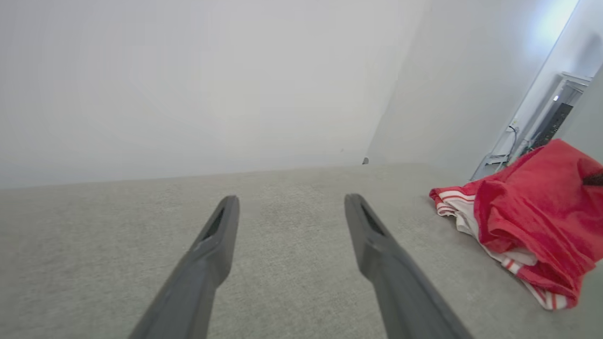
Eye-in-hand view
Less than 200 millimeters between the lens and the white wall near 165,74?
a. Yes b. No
b. No
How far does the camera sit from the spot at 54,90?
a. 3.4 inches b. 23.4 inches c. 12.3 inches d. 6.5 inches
c. 12.3 inches
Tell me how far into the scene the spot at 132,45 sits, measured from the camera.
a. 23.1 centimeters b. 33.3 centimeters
b. 33.3 centimeters
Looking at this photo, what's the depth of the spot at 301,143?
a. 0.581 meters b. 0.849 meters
a. 0.581 meters
